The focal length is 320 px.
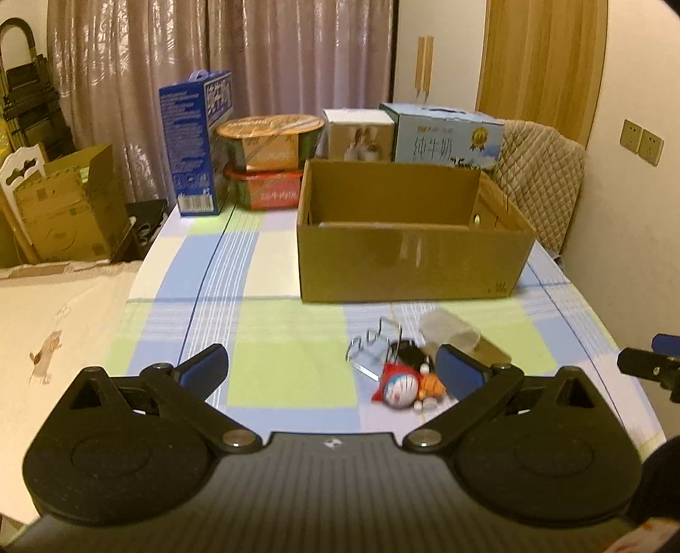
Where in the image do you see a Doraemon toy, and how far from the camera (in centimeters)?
(402, 389), 30.0 centimeters

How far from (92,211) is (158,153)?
2.335 feet

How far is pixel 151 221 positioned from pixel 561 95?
177.0 cm

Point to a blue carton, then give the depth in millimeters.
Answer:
(197, 144), 515 millimeters

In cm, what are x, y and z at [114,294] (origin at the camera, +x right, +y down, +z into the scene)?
(-65.6, 7.4, 79.2)

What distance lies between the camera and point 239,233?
577 mm

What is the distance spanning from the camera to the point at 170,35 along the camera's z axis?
1047mm

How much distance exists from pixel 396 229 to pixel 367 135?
0.984 feet

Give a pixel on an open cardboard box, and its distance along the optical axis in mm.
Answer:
(408, 263), 401 mm

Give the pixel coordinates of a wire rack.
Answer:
[374,345]

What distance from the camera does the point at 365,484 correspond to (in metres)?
0.047

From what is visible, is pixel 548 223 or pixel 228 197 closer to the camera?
pixel 228 197

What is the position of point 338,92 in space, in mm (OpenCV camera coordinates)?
(30, -844, 1340)

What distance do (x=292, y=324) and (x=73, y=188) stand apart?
3.242 feet

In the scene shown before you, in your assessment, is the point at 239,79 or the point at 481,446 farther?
the point at 239,79

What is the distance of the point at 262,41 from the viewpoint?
1.176m

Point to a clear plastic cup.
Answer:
(448, 329)

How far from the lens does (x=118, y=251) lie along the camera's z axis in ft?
3.485

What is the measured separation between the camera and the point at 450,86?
32.07 inches

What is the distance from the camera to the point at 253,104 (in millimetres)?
1343

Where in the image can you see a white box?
(358, 134)

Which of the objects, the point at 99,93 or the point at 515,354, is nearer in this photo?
the point at 515,354

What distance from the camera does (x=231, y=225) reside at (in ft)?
1.954
